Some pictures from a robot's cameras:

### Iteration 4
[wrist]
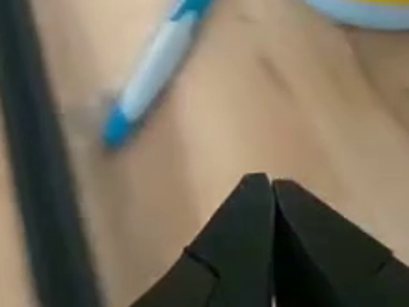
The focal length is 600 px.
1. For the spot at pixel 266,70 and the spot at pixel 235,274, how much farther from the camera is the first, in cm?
17.8 cm.
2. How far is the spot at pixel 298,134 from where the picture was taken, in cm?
23.3 cm.

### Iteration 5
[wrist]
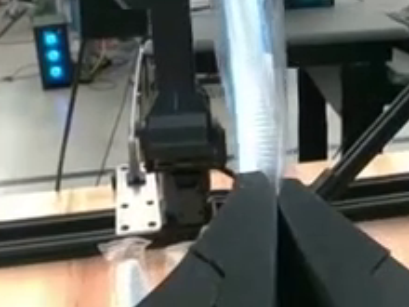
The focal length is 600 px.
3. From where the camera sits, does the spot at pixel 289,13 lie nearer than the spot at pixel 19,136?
Yes.

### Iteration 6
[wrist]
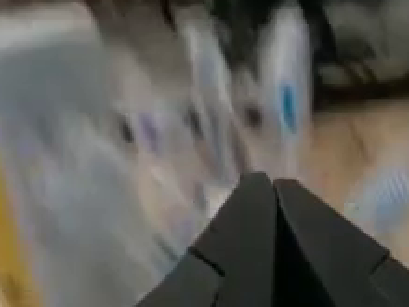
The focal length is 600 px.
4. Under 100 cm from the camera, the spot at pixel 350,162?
Yes.
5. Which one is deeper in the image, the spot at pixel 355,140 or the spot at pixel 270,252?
The spot at pixel 355,140.
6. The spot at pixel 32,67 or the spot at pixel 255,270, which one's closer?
The spot at pixel 255,270.
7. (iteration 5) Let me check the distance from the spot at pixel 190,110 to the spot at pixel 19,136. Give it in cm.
297.2 cm.
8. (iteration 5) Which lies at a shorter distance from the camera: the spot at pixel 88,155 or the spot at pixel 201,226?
The spot at pixel 201,226.
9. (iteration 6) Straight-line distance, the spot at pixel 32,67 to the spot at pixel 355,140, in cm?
32.0 cm.
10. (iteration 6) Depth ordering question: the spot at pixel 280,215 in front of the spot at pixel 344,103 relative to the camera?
Yes.
